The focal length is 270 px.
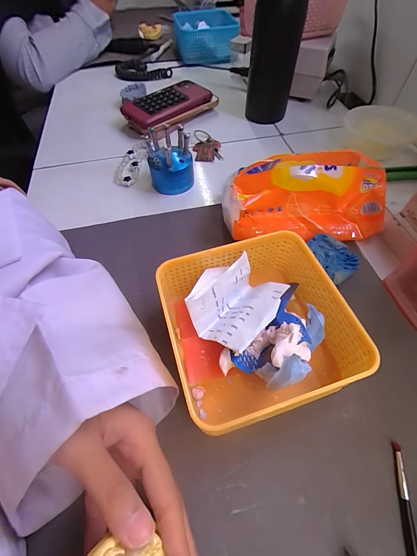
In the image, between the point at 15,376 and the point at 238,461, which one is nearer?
the point at 15,376

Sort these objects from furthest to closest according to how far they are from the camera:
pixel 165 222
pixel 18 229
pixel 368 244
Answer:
pixel 165 222
pixel 368 244
pixel 18 229

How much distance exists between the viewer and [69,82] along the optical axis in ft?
1.868

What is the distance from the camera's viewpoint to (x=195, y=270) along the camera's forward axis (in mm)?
241

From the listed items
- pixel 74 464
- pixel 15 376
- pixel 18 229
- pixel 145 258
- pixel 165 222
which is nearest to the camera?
pixel 74 464

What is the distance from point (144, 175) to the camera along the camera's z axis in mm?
392

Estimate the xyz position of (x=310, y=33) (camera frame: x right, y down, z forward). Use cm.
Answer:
(16.4, -39.5, 42.8)

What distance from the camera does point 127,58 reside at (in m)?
0.662

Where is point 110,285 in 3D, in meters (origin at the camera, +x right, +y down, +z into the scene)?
(-0.093, 0.007, 0.251)

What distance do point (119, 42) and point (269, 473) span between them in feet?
2.806

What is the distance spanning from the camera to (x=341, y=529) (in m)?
0.174

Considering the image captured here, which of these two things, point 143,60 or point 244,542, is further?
point 143,60

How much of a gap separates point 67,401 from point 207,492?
0.395 ft

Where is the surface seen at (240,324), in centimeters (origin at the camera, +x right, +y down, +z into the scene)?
(2.5, 3.7, 21.1)

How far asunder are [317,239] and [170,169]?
0.651 ft

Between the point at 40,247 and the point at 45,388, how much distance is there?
121mm

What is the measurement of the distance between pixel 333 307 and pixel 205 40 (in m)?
0.667

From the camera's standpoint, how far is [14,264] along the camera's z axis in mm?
203

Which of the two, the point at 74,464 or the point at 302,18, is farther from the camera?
the point at 302,18

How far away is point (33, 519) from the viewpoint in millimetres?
168

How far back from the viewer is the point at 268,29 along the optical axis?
37.3 cm

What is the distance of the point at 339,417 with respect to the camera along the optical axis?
21.2cm

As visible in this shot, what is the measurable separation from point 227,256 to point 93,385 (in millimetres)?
144
